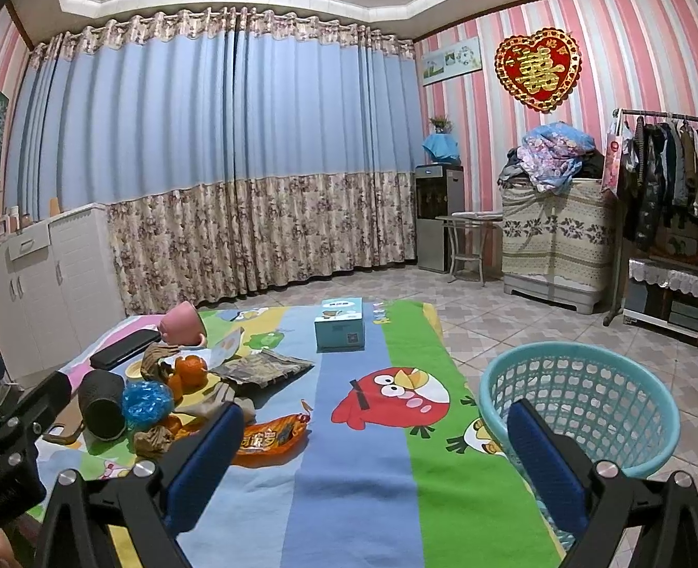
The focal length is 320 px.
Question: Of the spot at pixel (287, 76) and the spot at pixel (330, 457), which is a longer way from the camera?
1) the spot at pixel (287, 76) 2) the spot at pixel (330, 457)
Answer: 1

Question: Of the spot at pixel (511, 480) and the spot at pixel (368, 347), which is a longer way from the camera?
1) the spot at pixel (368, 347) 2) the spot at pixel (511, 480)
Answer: 1

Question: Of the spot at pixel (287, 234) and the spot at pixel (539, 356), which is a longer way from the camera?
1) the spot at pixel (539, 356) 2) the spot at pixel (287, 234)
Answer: 2

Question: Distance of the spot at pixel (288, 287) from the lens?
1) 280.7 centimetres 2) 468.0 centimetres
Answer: 1

